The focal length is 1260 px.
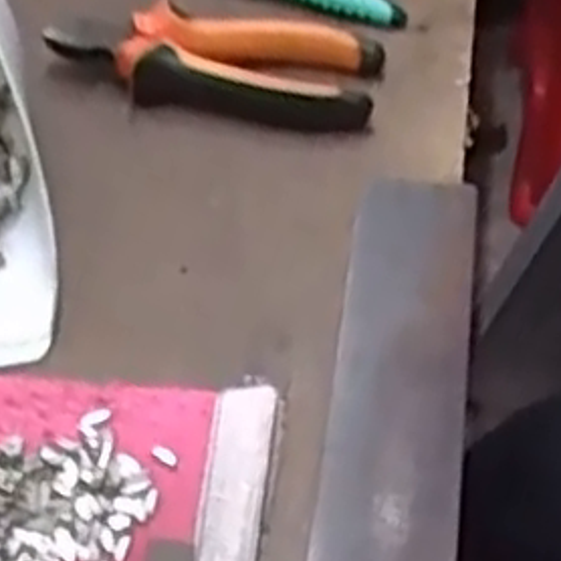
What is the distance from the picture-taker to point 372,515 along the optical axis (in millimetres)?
424

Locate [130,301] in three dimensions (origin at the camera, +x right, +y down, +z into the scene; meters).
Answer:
(-0.060, 0.009, 0.506)

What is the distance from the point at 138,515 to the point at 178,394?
0.05 meters

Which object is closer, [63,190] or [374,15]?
[63,190]

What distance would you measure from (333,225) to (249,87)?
0.285ft

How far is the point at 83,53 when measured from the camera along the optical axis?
59.1cm

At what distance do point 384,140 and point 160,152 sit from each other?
0.322ft

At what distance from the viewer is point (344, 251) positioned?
511 mm

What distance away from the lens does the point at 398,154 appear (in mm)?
548

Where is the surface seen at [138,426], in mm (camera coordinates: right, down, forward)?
(-51, 52, 446)

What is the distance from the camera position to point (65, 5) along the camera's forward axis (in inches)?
26.37

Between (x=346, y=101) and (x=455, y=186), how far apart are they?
6.7cm

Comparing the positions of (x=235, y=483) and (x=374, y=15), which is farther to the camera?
(x=374, y=15)

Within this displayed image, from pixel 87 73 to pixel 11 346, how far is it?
162 mm

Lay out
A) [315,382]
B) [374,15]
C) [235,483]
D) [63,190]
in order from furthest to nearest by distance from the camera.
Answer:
[374,15], [63,190], [315,382], [235,483]

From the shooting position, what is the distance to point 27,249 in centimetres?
51.4

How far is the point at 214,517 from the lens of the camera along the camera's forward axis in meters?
0.42

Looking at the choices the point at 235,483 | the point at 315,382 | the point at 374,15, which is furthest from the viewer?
the point at 374,15

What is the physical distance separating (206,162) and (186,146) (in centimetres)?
1.6

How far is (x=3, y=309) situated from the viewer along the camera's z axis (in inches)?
19.58

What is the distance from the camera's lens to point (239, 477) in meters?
0.43

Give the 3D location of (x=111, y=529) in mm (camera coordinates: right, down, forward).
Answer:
(-57, 83, 415)
